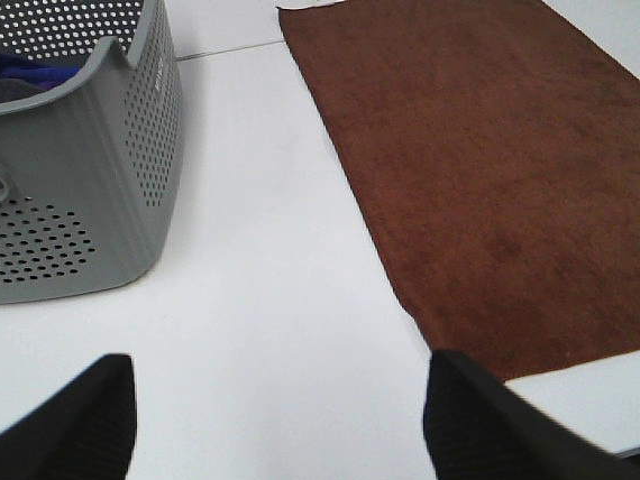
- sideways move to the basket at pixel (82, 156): 122 millimeters left
